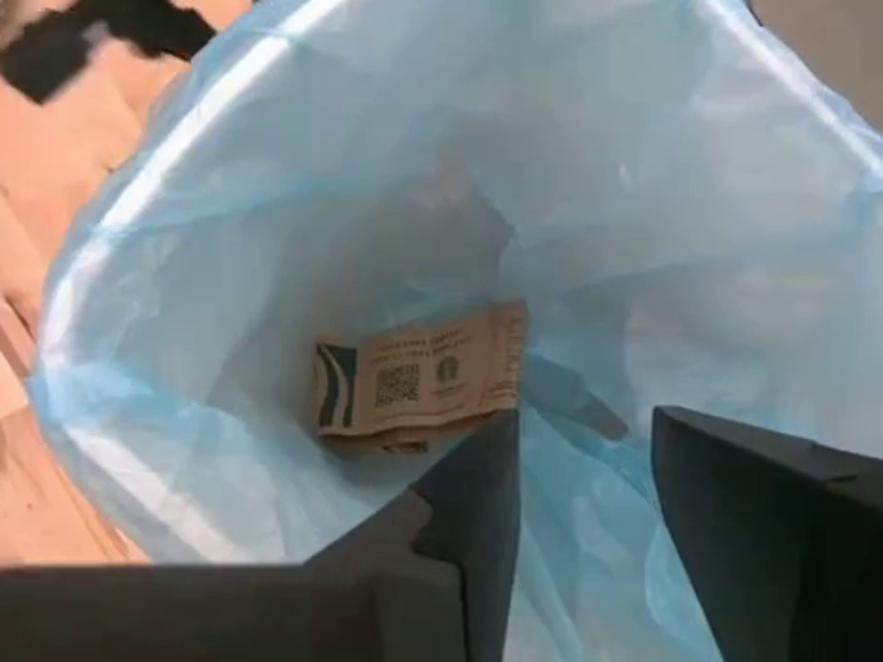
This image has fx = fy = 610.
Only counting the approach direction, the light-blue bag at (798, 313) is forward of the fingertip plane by 6.9 cm.
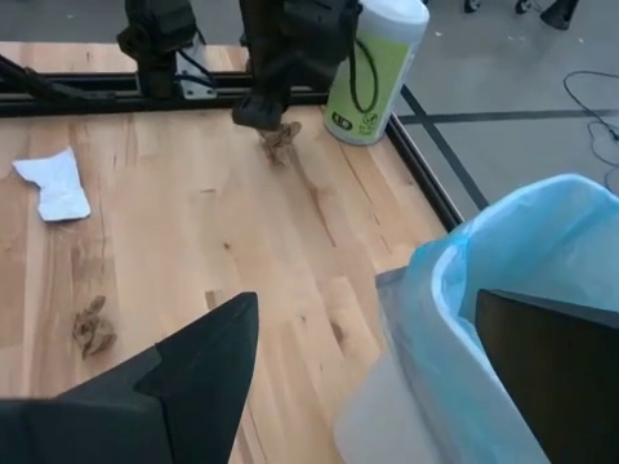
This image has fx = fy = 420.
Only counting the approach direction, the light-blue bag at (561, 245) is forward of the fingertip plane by 17.8 cm.
